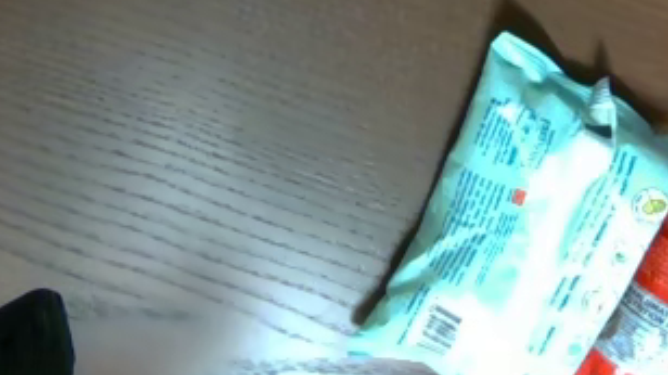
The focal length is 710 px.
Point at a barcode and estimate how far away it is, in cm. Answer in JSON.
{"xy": [443, 324], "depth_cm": 25.1}
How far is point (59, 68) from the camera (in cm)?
25.0
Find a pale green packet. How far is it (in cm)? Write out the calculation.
Location: (562, 178)
Edges: (432, 197), (623, 290)
Span in the image = √((623 − 432)² + (290 − 197)²) = 212 px
Actual span ≈ 7.2 cm
Distance from the camera = focal length × actual span ÷ span in the image = 710 × 7.2 ÷ 212 = 24.1 cm
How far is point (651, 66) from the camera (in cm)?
25.9
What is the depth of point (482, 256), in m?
0.244
